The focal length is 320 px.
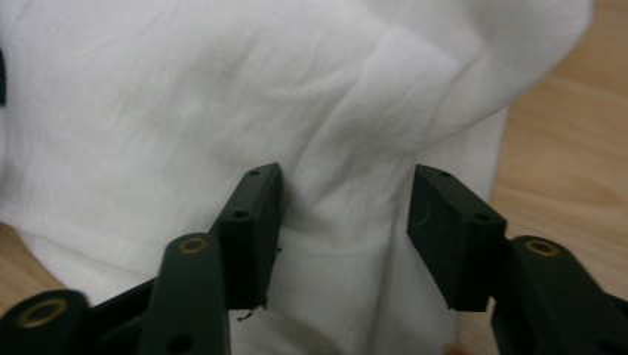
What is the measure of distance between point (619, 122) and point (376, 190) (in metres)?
0.102

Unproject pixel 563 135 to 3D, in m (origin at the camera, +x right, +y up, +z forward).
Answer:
(0.099, 0.017, 0.126)

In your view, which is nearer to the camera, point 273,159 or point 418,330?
point 418,330

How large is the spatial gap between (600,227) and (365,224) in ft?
0.260

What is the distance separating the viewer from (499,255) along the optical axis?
0.068m

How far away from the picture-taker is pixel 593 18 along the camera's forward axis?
15.6cm

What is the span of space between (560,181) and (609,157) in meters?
0.023

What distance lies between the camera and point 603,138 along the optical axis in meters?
0.124

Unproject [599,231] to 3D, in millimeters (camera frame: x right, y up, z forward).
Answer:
(97, -18, 108)

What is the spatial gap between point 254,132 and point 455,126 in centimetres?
8.4

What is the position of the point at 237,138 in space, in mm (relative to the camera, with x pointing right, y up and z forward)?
(-34, 17, 143)

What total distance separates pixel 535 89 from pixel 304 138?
101 mm

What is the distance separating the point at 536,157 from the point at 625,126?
4.0 centimetres

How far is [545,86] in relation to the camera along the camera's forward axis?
137 mm

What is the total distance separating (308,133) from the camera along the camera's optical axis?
0.440 ft

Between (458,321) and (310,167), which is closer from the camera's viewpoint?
(458,321)

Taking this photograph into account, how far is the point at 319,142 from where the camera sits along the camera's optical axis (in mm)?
132

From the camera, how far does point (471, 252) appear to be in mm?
69

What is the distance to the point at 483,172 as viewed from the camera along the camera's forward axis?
118 millimetres

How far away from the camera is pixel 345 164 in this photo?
0.417 feet

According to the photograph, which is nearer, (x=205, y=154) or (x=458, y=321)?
(x=458, y=321)
